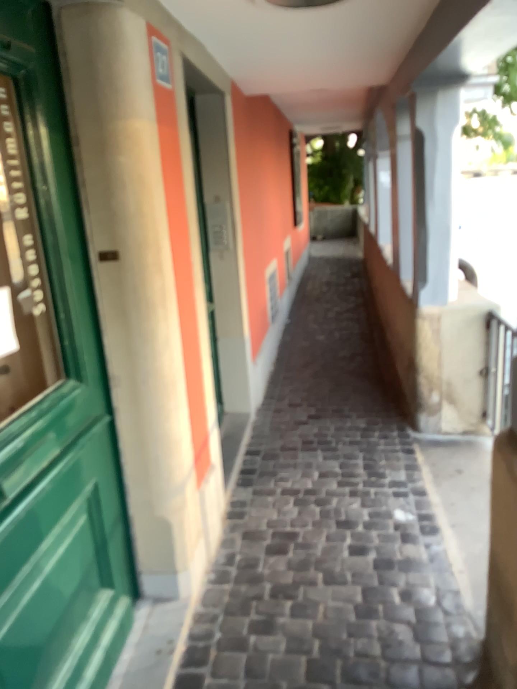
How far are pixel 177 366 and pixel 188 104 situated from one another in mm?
1589

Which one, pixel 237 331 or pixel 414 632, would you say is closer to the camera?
pixel 414 632

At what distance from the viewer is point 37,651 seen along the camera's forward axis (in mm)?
1330

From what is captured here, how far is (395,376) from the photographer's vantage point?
3.99m

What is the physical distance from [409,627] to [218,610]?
659 millimetres

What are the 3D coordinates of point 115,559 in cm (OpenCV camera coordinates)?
(-47, 71, 184)

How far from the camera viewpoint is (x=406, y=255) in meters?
3.20

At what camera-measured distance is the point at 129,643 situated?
1819mm

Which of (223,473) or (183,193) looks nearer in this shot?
(183,193)

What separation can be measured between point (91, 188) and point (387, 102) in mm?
2811

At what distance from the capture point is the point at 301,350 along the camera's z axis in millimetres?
4910

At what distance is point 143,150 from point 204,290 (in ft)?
2.65

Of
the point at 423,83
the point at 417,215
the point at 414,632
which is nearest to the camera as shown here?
the point at 414,632

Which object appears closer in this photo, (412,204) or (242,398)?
(412,204)

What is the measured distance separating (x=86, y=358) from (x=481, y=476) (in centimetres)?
209

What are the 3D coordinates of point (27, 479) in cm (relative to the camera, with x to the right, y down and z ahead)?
(-54, 32, 131)

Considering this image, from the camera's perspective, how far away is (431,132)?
2.87m

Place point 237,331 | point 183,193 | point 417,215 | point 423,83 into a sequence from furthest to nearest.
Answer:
point 237,331, point 417,215, point 423,83, point 183,193

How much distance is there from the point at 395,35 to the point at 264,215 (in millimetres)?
2472

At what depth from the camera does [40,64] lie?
147 cm

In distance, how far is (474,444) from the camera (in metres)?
3.16

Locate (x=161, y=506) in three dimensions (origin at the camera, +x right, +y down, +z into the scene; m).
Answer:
(-0.34, 0.56, 1.93)

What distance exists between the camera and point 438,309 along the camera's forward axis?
3.09 metres
